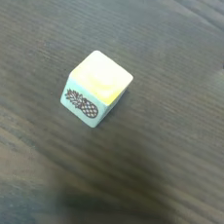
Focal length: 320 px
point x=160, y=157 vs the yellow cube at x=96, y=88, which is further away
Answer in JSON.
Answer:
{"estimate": "point x=160, y=157"}
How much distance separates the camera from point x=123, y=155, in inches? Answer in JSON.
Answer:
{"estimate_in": 8.1}
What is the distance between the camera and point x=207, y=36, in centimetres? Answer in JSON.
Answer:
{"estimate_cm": 28.9}
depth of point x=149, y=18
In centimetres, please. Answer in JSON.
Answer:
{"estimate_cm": 27.9}
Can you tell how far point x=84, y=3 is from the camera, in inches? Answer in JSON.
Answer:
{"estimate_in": 10.4}
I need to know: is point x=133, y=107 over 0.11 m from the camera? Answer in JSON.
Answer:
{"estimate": true}
